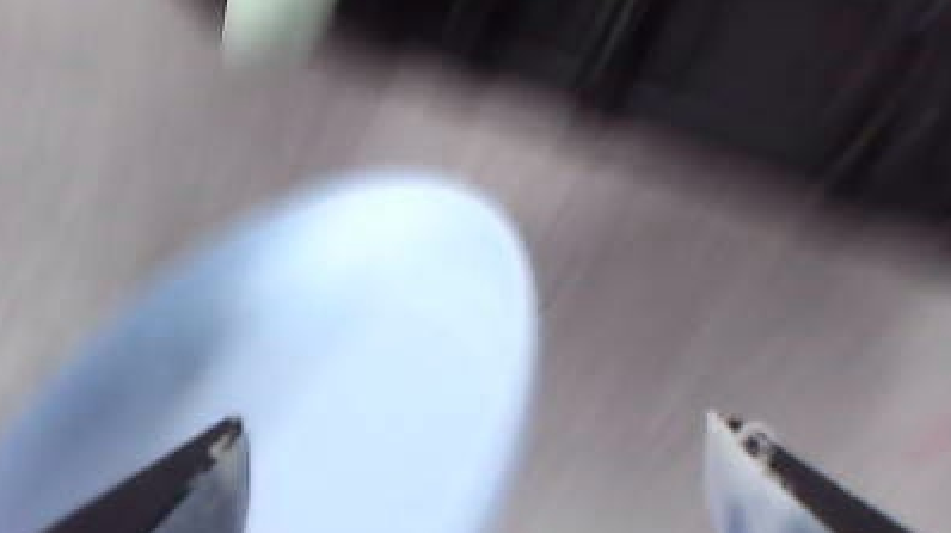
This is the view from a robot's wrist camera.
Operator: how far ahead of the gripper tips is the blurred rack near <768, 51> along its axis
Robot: 13.7 in
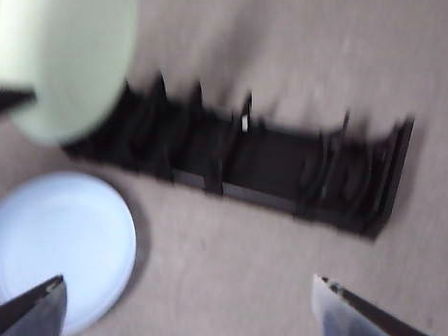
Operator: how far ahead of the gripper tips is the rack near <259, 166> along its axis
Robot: 15.6 in
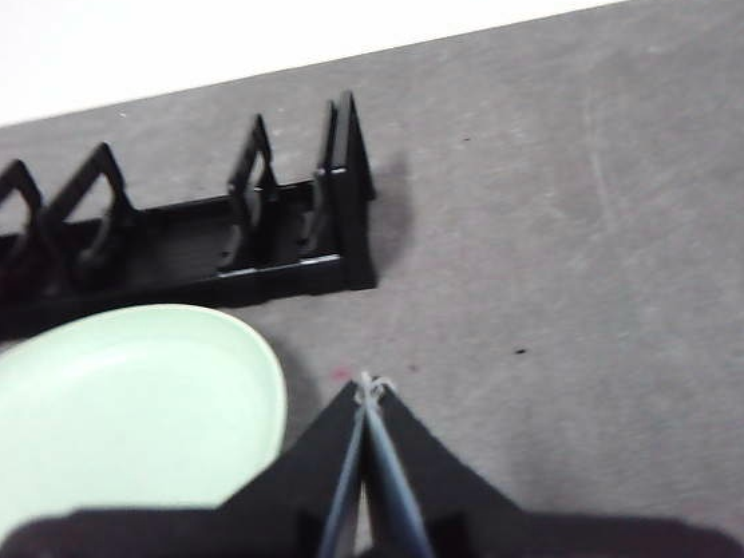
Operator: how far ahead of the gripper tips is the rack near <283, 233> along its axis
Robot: 10.9 in
